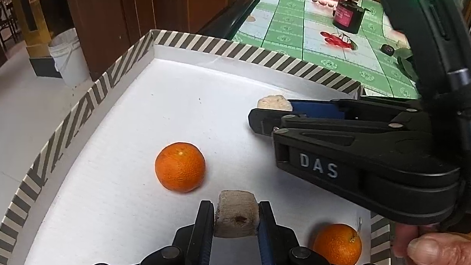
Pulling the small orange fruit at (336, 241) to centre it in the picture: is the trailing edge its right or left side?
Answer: right
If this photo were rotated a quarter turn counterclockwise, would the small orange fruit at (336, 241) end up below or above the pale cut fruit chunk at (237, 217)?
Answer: above
